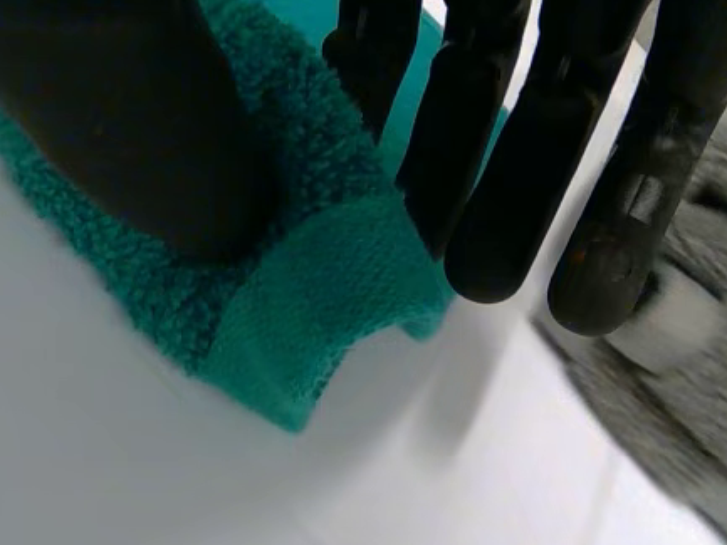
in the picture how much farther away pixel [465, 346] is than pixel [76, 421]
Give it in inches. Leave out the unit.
2.7

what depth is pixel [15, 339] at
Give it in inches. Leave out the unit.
4.1

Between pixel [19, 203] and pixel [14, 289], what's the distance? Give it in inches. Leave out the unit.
0.7

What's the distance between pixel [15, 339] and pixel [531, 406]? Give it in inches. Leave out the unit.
4.8

